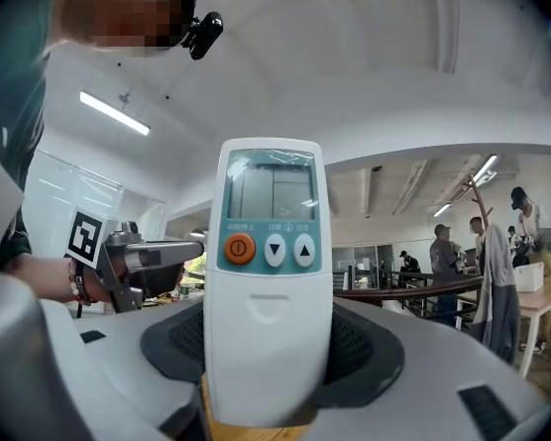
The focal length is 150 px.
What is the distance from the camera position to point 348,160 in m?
1.36

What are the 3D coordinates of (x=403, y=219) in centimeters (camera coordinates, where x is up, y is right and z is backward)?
(5.6, 557.5, -542.9)

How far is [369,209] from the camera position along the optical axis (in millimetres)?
5733

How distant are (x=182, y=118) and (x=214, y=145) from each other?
34.19 inches

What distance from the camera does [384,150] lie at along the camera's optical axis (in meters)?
1.20

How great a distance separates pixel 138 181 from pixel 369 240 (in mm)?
8144

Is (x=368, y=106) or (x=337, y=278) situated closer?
(x=368, y=106)

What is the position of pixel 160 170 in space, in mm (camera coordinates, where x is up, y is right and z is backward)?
(1199, -2741, -2927)

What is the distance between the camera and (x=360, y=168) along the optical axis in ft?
4.79

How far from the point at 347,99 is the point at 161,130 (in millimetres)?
3623

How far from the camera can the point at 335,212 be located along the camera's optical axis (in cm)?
680.1

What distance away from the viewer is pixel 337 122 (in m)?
1.56

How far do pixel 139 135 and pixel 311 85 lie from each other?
11.867ft

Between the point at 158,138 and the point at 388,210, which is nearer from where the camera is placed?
the point at 158,138

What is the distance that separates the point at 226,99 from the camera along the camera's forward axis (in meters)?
2.19

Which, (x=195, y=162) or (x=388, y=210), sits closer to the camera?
(x=195, y=162)

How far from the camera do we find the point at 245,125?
99.09 inches

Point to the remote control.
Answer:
[267, 215]
